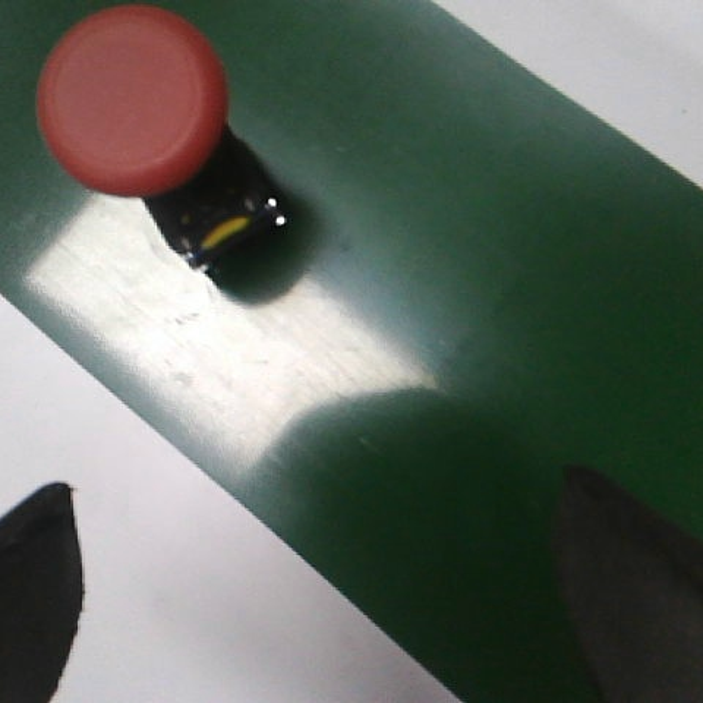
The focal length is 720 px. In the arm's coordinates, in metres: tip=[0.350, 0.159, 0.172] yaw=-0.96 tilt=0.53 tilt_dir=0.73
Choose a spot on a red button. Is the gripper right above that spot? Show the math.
Red button: pixel (132, 94)
Where the gripper would land: (349, 499)
Error right in the image ≈ -0.032 m
Error up in the image ≈ 0.076 m
Image right, in the arm's axes = (cos(yaw), sin(yaw)) = (cos(-0.96), sin(-0.96)) = (0.574, -0.819)
Image up, in the arm's axes = (-sin(yaw), cos(yaw)) = (0.819, 0.574)
Move = error right × image right + error up × image up = -0.032 × (0.574, -0.819) + 0.076 × (0.819, 0.574) = (0.044, 0.070) m
Target = tip + move = (0.350, 0.159) + (0.044, 0.070) = (0.394, 0.229) m
Distance to move = √(0.044² + 0.070²) = 0.083 m
Lined up (within 0.02 m)? 0.083 ≥ 0.02, so no
